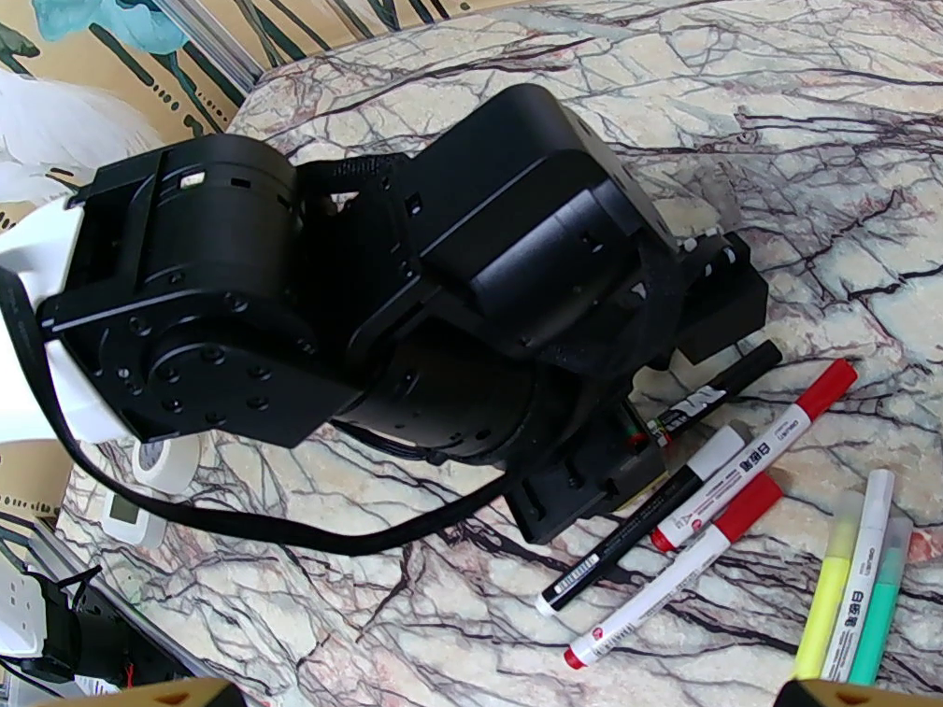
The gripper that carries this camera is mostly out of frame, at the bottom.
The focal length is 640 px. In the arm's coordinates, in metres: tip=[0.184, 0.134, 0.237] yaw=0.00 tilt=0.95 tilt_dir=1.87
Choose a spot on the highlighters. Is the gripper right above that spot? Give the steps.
Highlighters: pixel (827, 610)
Spot straight below the gripper: (701, 635)
Gap right in the image ~ 0.067 m
Gap up in the image ~ 0.006 m
Image right, in the arm's axes = (cos(yaw), sin(yaw)) = (cos(0.00), sin(0.00)) = (1.000, 0.000)
Image up, in the arm's axes = (-sin(yaw), cos(yaw)) = (0.000, 1.000)
Move = gap right * image right + gap up * image up = 0.067 * (1.000, 0.000) + 0.006 * (0.000, 1.000) = (0.067, 0.006) m
Target = tip + move = (0.184, 0.134) + (0.067, 0.006) = (0.251, 0.140) m
Length of the move = sqrt(0.067**2 + 0.006**2) = 0.067 m
Lined up (within 0.02 m)? 0.067 >= 0.02, so no
